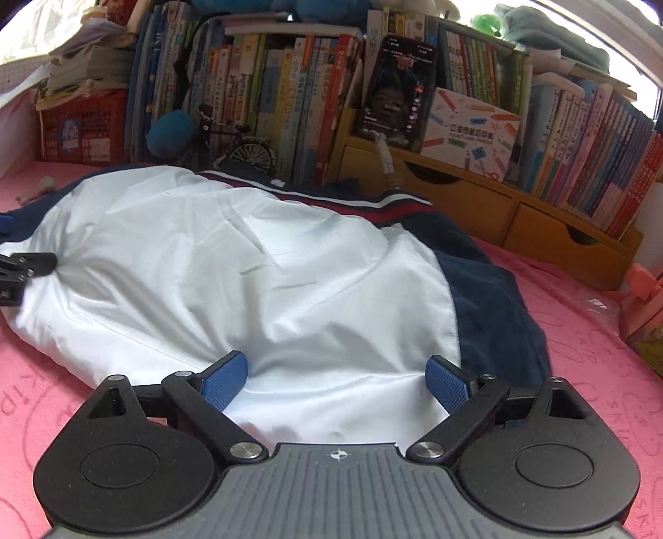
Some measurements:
Which is farther out, point (216, 283) or point (238, 428)?
point (216, 283)
Which is farther out, point (485, 357) or point (488, 411)?
point (485, 357)
Which is farther out, point (260, 304) or point (183, 221)?
point (183, 221)
What's the camera depth reading for point (188, 288)?
~15.5 centimetres
Measure the straight-line distance from point (216, 283) to point (188, 288).
~1.6 centimetres
